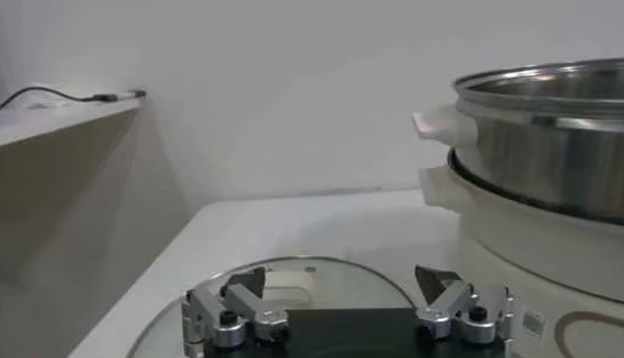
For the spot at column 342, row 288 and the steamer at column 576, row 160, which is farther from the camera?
the spot at column 342, row 288
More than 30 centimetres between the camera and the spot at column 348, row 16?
yes
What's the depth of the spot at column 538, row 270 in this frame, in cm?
approx. 26.7 centimetres
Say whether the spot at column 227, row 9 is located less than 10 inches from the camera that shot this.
no
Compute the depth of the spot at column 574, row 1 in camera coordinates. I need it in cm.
approx. 56.5 centimetres
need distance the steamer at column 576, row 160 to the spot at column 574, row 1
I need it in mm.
approx. 493 millimetres
